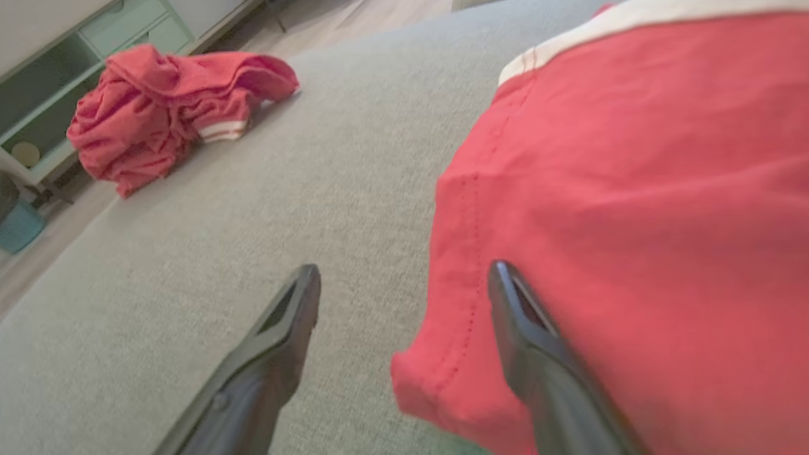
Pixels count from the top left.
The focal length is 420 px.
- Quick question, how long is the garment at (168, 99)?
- I'd say 17.1cm.
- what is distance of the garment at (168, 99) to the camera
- Maybe 33.8cm.
